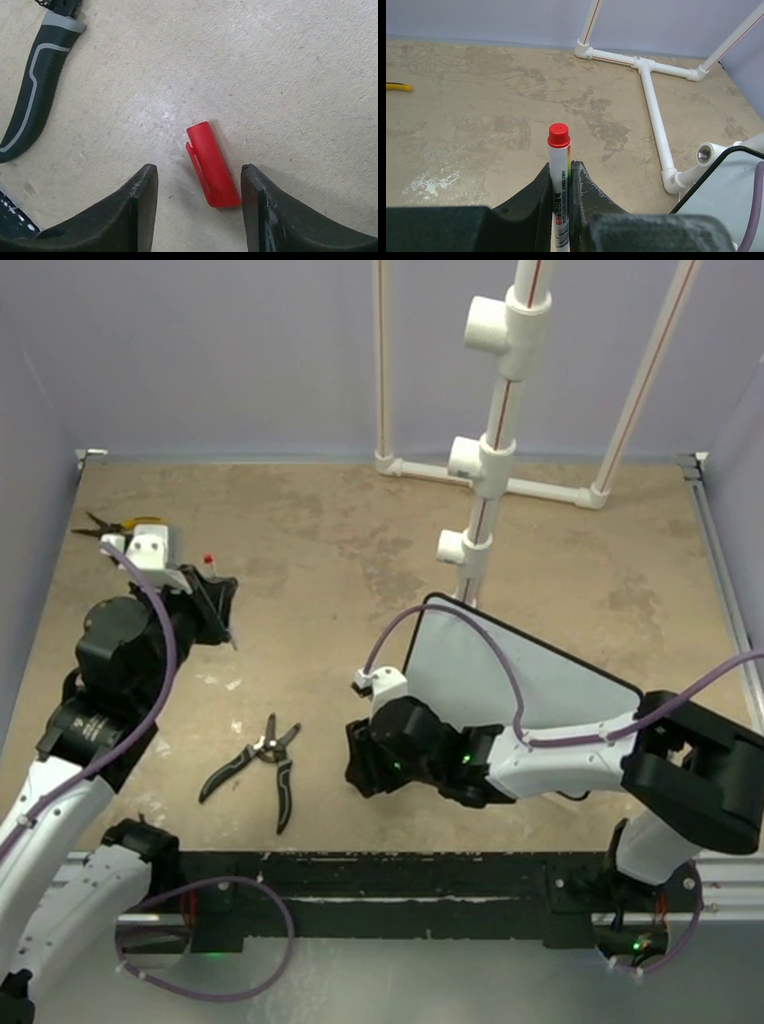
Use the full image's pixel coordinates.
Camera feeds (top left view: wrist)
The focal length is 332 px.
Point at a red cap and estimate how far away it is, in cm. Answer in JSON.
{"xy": [210, 168], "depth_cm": 15.5}
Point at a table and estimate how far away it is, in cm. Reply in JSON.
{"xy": [361, 56], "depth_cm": 13.2}
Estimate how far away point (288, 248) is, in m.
0.069
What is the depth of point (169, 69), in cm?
16.2
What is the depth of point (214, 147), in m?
0.155
